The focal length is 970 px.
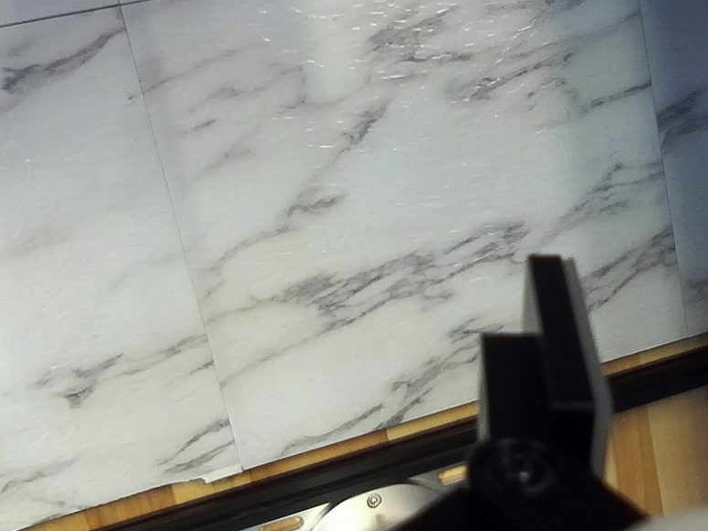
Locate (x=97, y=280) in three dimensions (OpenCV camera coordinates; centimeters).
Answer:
(-14.2, 0.8, 55.4)

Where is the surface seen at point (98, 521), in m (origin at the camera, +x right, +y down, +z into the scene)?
(-0.148, 0.149, 0.576)

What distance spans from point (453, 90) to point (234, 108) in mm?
130

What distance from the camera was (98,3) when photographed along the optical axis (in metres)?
0.531

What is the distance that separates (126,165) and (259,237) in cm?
8.4

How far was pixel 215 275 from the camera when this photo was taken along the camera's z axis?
56.7 cm

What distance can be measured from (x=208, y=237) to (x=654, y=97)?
292 millimetres

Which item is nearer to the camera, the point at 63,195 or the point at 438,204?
the point at 63,195

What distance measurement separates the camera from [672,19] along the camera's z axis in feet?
1.961

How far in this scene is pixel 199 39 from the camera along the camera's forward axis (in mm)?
544

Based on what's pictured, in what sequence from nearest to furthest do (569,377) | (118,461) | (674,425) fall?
1. (569,377)
2. (118,461)
3. (674,425)

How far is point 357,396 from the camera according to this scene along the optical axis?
0.596 meters

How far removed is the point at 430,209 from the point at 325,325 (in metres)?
0.095

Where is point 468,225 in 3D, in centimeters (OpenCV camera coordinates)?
(7.1, -2.5, 59.3)

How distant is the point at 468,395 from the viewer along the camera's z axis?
0.611m

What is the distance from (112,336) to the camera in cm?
56.1

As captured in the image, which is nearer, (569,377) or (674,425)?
(569,377)

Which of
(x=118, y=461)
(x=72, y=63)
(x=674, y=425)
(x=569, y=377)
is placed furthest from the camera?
(x=674, y=425)

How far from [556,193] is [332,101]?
0.152 metres

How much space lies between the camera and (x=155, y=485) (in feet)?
1.902

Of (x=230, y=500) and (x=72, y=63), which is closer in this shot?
(x=72, y=63)

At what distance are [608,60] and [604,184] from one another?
0.077 metres

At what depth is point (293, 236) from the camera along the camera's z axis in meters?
0.573
